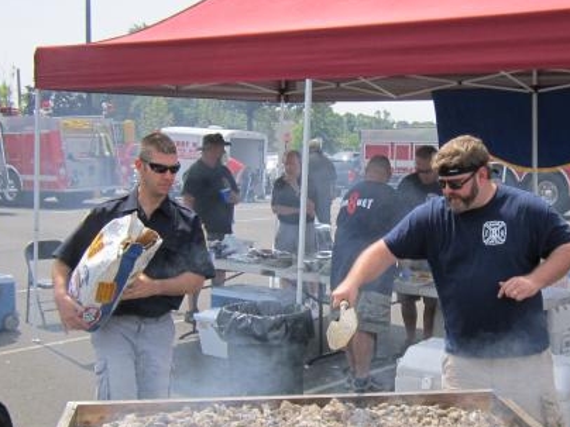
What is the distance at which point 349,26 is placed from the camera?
5752 millimetres

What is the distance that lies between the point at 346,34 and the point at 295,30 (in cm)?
42

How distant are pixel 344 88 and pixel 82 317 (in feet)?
21.2

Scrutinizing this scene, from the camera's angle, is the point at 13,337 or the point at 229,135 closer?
the point at 13,337

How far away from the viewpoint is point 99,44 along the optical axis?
715 centimetres

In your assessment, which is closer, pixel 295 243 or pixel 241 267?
pixel 241 267

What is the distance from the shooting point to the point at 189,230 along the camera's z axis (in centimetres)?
433

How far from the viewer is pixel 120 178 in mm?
27900

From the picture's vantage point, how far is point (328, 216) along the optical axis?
12800mm

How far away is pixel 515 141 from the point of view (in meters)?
8.94

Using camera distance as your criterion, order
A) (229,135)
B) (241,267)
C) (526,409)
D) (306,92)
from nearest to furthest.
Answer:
1. (526,409)
2. (306,92)
3. (241,267)
4. (229,135)

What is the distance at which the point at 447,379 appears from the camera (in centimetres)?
420

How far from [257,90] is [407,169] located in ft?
60.6

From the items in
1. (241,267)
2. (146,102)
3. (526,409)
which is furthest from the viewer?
(146,102)

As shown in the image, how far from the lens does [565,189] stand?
19.7 metres

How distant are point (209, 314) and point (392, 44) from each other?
3058mm

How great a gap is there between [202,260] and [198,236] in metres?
0.14

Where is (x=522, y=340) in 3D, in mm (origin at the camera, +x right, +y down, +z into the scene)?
(1164, 620, 3955)

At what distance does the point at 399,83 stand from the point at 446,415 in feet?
19.7

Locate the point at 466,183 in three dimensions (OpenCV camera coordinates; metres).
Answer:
(0.85, -0.14, 3.85)

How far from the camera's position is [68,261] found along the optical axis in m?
4.24

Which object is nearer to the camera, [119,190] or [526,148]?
[526,148]

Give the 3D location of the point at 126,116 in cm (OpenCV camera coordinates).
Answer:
(-1117, -681, 6055)
